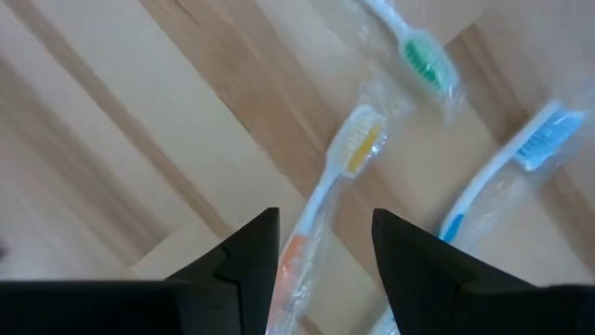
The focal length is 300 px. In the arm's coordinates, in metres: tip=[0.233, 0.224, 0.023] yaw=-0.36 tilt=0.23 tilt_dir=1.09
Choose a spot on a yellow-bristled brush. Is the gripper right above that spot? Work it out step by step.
Yellow-bristled brush: at (327, 190)
Going straight down, the gripper lands at: (318, 201)
Error right in the image ≈ 0.005 m
Error up in the image ≈ 0.005 m
Image right, in the arm's axes = (cos(yaw), sin(yaw)) = (cos(-0.36), sin(-0.36)) = (0.936, -0.352)
Image up, in the arm's axes = (-sin(yaw), cos(yaw)) = (0.352, 0.936)
Move = error right · image right + error up · image up = 0.005 · (0.936, -0.352) + 0.005 · (0.352, 0.936) = (0.006, 0.003) m
Goal = tip + move = (0.233, 0.224) + (0.006, 0.003) = (0.239, 0.227) m
Distance to move = √(0.006² + 0.003²) = 0.007 m
Lined up (within 0.02 m)? 0.007 < 0.02, so yes
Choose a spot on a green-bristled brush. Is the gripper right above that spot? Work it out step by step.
Green-bristled brush: at (420, 54)
Going straight down, the gripper lands at: (318, 201)
Error right in the image ≈ 0.041 m
Error up in the image ≈ 0.064 m
Image right, in the arm's axes = (cos(yaw), sin(yaw)) = (cos(-0.36), sin(-0.36)) = (0.936, -0.352)
Image up, in the arm's axes = (-sin(yaw), cos(yaw)) = (0.352, 0.936)
Move = error right · image right + error up · image up = 0.041 · (0.936, -0.352) + 0.064 · (0.352, 0.936) = (0.061, 0.045) m
Goal = tip + move = (0.233, 0.224) + (0.061, 0.045) = (0.294, 0.269) m
Distance to move = √(0.061² + 0.045²) = 0.076 m
Lined up (within 0.02 m)? 0.076 ≥ 0.02, so no
